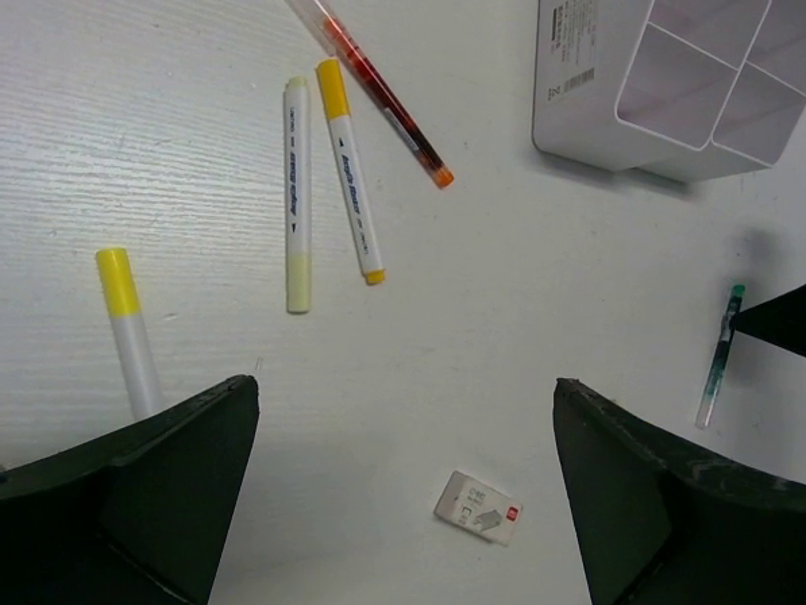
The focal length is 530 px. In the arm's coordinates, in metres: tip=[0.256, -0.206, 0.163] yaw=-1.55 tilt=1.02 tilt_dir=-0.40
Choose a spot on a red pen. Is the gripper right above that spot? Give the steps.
Red pen: at (334, 30)
Where the gripper would land: (253, 363)
Error right in the picture ≈ 0.040 m
Error up in the picture ≈ 0.182 m
Picture right, in the arm's axes = (cos(yaw), sin(yaw)) = (cos(-1.55), sin(-1.55)) = (0.021, -1.000)
Picture up, in the arm's axes = (-sin(yaw), cos(yaw)) = (1.000, 0.021)
Move = error right · picture right + error up · picture up = 0.040 · (0.021, -1.000) + 0.182 · (1.000, 0.021) = (0.183, -0.036) m
New position = tip + move = (0.256, -0.206) + (0.183, -0.036) = (0.439, -0.242) m
Length of the move = √(0.183² + (-0.036)²) = 0.187 m
Lined up (within 0.02 m)? 0.187 ≥ 0.02, so no
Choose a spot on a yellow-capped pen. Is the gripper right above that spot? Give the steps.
Yellow-capped pen: at (338, 108)
Where the gripper would land: (253, 363)
Error right in the picture ≈ 0.041 m
Error up in the picture ≈ 0.138 m
Picture right, in the arm's axes = (cos(yaw), sin(yaw)) = (cos(-1.55), sin(-1.55)) = (0.021, -1.000)
Picture up, in the arm's axes = (-sin(yaw), cos(yaw)) = (1.000, 0.021)
Move = error right · picture right + error up · picture up = 0.041 · (0.021, -1.000) + 0.138 · (1.000, 0.021) = (0.139, -0.038) m
New position = tip + move = (0.256, -0.206) + (0.139, -0.038) = (0.395, -0.244) m
Length of the move = √(0.139² + (-0.038)²) = 0.144 m
Lined up (within 0.02 m)? 0.144 ≥ 0.02, so no
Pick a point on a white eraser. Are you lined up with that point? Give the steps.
White eraser: at (473, 505)
Where the gripper would land: (253, 363)
Error right in the picture ≈ 0.131 m
Error up in the picture ≈ -0.093 m
Picture right, in the arm's axes = (cos(yaw), sin(yaw)) = (cos(-1.55), sin(-1.55)) = (0.021, -1.000)
Picture up, in the arm's axes = (-sin(yaw), cos(yaw)) = (1.000, 0.021)
Move = error right · picture right + error up · picture up = 0.131 · (0.021, -1.000) + (-0.093) · (1.000, 0.021) = (-0.090, -0.133) m
New position = tip + move = (0.256, -0.206) + (-0.090, -0.133) = (0.166, -0.339) m
Length of the move = √((-0.090)² + (-0.133)²) = 0.161 m
Lined up (within 0.02 m)? 0.161 ≥ 0.02, so no
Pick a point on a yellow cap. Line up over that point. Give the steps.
Yellow cap: at (115, 270)
Where the gripper would land: (253, 363)
Error right in the picture ≈ -0.064 m
Error up in the picture ≈ 0.044 m
Picture right, in the arm's axes = (cos(yaw), sin(yaw)) = (cos(-1.55), sin(-1.55)) = (0.021, -1.000)
Picture up, in the arm's axes = (-sin(yaw), cos(yaw)) = (1.000, 0.021)
Move = error right · picture right + error up · picture up = -0.064 · (0.021, -1.000) + 0.044 · (1.000, 0.021) = (0.043, 0.065) m
New position = tip + move = (0.256, -0.206) + (0.043, 0.065) = (0.299, -0.141) m
Length of the move = √(0.043² + 0.065²) = 0.078 m
Lined up before moving (within 0.02 m)? 0.078 ≥ 0.02, so no
